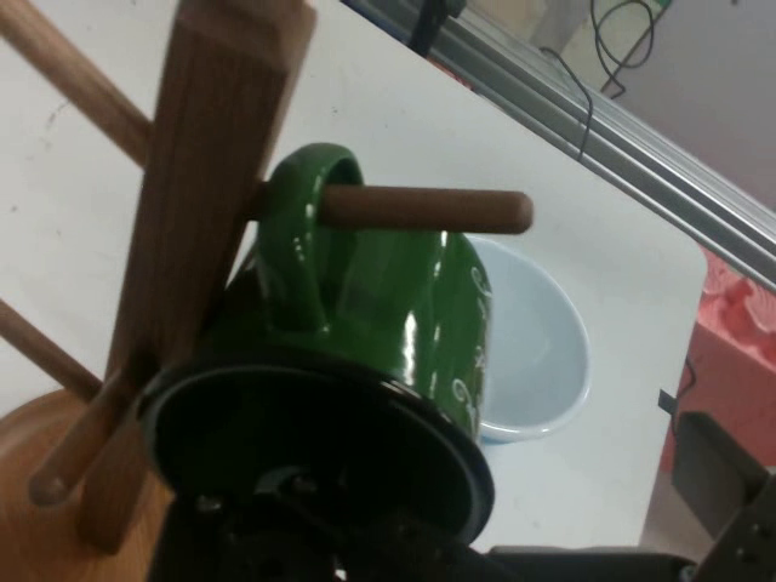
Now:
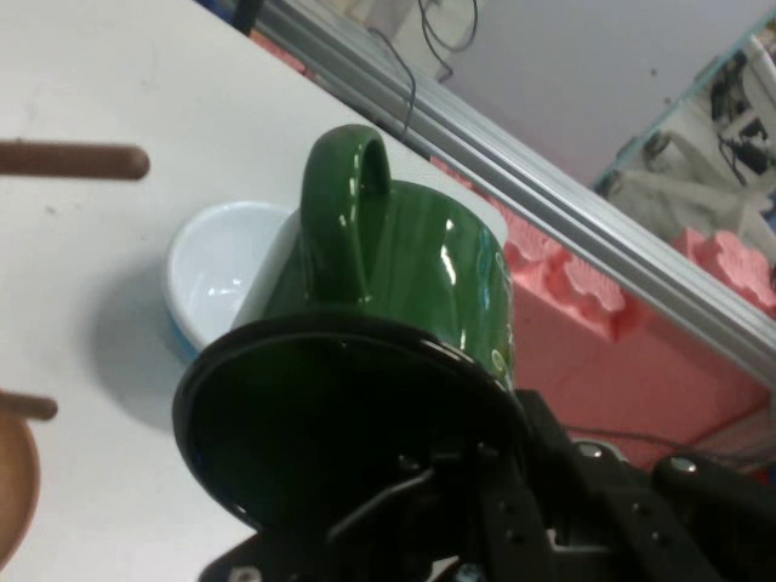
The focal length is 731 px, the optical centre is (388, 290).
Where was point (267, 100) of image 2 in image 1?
[450, 124]
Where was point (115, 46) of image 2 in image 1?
[305, 73]
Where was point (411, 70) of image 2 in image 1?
[588, 91]
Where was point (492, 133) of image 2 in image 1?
[675, 156]
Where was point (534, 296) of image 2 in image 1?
[709, 333]
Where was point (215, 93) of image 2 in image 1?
[399, 119]
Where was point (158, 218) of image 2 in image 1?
hidden
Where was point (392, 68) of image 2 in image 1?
[566, 88]
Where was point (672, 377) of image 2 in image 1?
out of view
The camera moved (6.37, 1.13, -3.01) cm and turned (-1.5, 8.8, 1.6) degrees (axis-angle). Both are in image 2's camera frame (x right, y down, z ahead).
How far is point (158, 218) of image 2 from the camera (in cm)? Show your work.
Match in image 1: hidden, so can't triangulate
Estimated depth: about 56.4 cm
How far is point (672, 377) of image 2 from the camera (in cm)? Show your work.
Match in image 1: out of view, so can't triangulate
Estimated depth: about 118.0 cm
